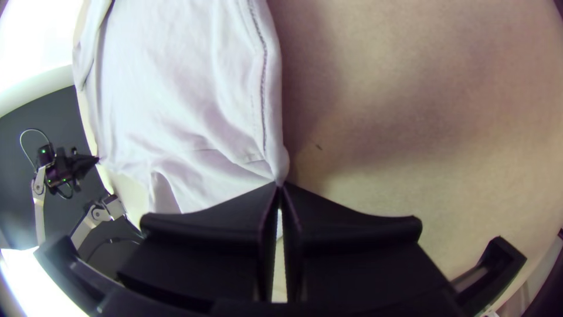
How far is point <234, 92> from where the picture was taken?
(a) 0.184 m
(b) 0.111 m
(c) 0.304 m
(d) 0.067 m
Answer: (b)
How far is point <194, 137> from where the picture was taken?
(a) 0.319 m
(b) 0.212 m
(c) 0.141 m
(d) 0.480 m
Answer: (c)
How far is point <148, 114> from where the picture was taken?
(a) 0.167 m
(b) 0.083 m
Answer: (a)
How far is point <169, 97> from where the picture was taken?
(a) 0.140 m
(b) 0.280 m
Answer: (a)
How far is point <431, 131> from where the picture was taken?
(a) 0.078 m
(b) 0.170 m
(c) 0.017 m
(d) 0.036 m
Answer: (a)
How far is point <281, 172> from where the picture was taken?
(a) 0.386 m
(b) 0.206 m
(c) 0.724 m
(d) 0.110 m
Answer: (d)
